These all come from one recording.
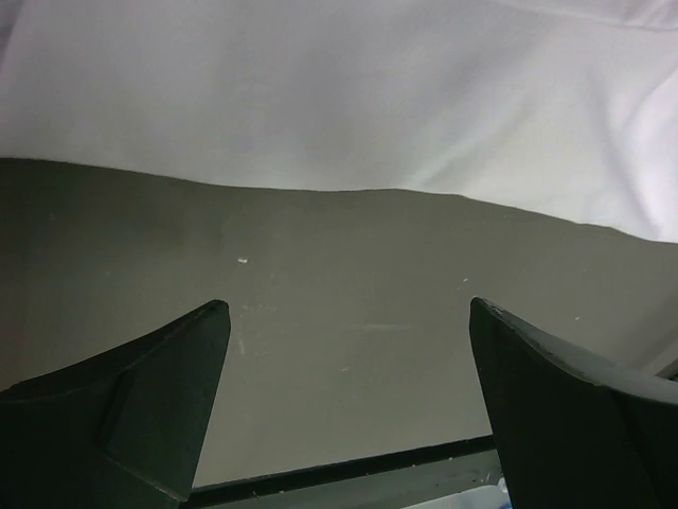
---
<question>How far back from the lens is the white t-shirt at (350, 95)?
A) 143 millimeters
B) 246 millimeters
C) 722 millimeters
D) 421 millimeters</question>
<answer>A</answer>
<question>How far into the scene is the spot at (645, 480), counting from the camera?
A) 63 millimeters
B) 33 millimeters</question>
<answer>A</answer>
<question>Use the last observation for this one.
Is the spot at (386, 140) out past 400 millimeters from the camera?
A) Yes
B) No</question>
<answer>B</answer>
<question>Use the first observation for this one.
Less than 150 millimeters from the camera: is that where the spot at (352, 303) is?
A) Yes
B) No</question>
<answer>B</answer>
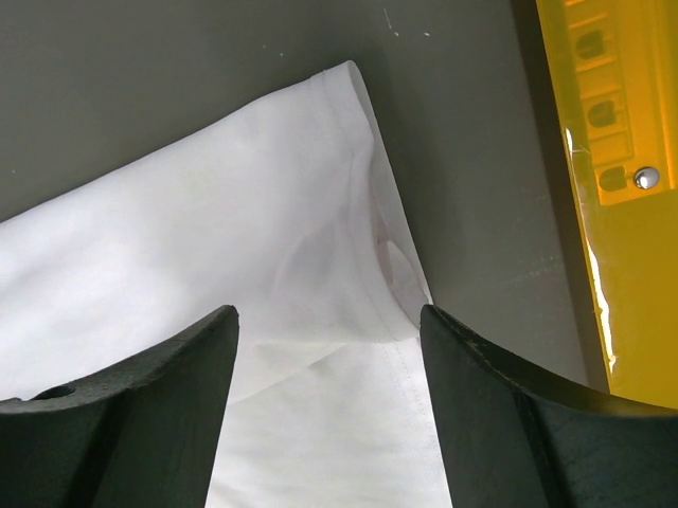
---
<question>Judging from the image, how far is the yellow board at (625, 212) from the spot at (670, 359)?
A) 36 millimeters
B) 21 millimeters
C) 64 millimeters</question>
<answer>C</answer>
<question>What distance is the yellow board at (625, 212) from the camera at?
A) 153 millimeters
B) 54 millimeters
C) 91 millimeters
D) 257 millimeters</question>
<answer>A</answer>
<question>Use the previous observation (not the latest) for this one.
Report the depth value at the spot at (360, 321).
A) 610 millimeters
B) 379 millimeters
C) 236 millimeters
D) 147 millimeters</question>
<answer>C</answer>
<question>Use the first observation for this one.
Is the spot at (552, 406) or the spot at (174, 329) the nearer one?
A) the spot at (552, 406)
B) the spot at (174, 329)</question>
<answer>A</answer>
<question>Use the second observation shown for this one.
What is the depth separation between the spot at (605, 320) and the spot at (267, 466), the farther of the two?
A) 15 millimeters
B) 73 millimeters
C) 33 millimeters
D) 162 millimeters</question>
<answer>B</answer>
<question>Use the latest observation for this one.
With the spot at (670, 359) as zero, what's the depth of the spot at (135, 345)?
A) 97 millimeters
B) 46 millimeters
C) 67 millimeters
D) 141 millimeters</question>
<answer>C</answer>
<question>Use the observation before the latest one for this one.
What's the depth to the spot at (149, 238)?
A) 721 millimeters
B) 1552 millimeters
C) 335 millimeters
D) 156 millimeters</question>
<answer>D</answer>
